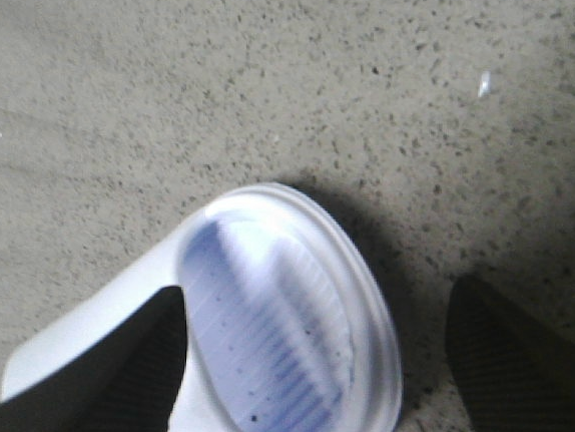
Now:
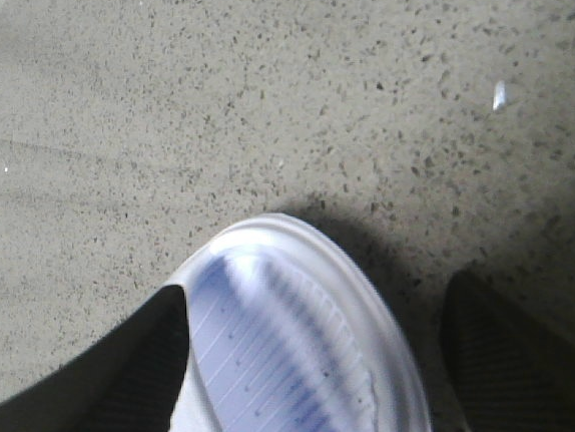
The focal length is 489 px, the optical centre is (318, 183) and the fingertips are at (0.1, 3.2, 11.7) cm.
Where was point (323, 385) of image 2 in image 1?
[305, 342]
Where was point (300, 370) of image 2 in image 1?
[283, 329]
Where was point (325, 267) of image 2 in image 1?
[315, 233]
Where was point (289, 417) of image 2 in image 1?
[270, 373]
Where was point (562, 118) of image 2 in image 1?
[539, 108]
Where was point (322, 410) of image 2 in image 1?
[302, 365]
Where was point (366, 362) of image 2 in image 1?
[346, 319]
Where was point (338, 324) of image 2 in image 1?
[322, 284]
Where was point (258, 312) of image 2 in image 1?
[247, 274]
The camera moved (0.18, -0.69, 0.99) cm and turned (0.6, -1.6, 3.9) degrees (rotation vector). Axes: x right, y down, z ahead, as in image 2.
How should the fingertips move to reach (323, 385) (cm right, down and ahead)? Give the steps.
In image 1: (305, 342)
Lens distortion: small
Corrected for the turn = (305, 342) rotated by (-0.6, 1.6, -3.9) degrees = (330, 348)
Disparity in y = 348 − 385 = -37 px
Pixels from centre = 348 − 183 = 165 px
Depth = (focal length × move down − pixels from centre × move ahead) / disparity = (489 × (-0.69) − 165 × 0.99) / (-37) = (-337.41 − 163.35) / (-37) = -500.76 / (-37) = 13.5 cm
Right of the camera = (x − centre x) × depth / focal length = (323 − 318) × 13.5 / 489 = 0.1 cm
Down from the camera = (y − centre y) × depth / focal length = (385 − 183) × 13.5 / 489 = 5.6 cm
From the fingertips = (right, down, depth) − fingertips = (0.1, 5.6, 13.5) − (0.1, 3.2, 11.7) = (0.0, 2.4, 1.8) cm
Between the fingers? no
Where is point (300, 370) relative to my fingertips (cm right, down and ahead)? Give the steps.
In image 1: (283, 329)
Lens distortion: small
Corrected for the turn = (283, 329) rotated by (-0.6, 1.6, -3.9) degrees = (307, 336)
Disparity in y = 336 − 370 = -34 px
Pixels from centre = 336 − 183 = 153 px
Depth = (focal length × move down − pixels from centre × move ahead) / disparity = (489 × (-0.69) − 153 × 0.99) / (-34) = (-337.41 − 151.47) / (-34) = -488.88 / (-34) = 14.4 cm
Right of the camera = (x − centre x) × depth / focal length = (300 − 318) × 14.4 / 489 = -0.5 cm
Down from the camera = (y − centre y) × depth / focal length = (370 − 183) × 14.4 / 489 = 5.5 cm
From the fingertips = (right, down, depth) − fingertips = (-0.5, 5.5, 14.4) − (0.1, 3.2, 11.7) = (-0.6, 2.3, 2.7) cm
Between the fingers? no
